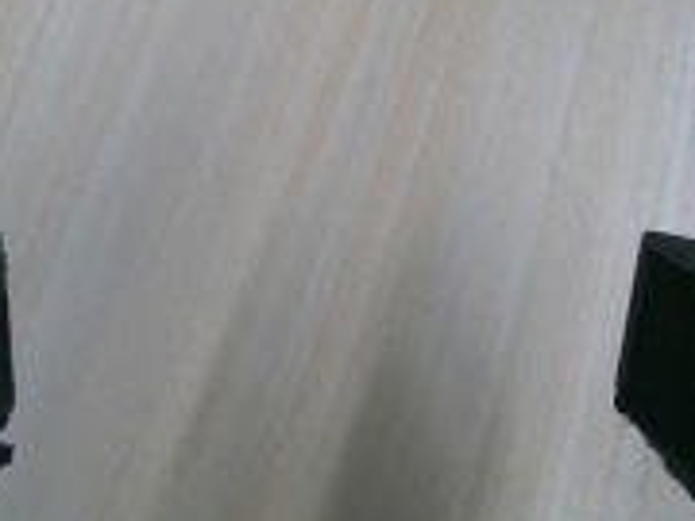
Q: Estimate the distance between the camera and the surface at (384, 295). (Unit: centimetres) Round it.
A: 15 cm
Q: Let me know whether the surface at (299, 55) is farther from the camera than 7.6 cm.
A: Yes
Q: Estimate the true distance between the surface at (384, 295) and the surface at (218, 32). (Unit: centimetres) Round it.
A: 6 cm
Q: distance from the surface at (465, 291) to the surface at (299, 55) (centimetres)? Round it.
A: 6 cm
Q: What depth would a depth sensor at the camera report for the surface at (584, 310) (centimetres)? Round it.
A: 16 cm
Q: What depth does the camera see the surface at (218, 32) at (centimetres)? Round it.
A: 16 cm
